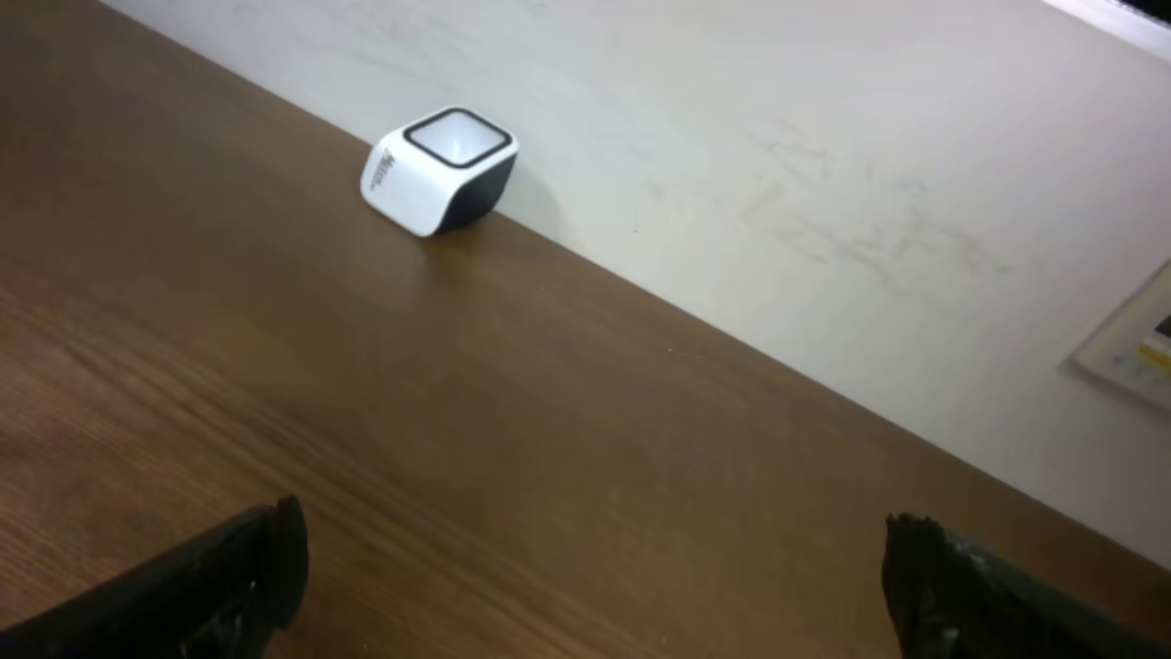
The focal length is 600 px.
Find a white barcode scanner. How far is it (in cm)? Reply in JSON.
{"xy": [436, 171], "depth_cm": 50.4}
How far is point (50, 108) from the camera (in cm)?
45.1
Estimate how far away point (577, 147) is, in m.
0.604
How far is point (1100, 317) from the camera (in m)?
0.554
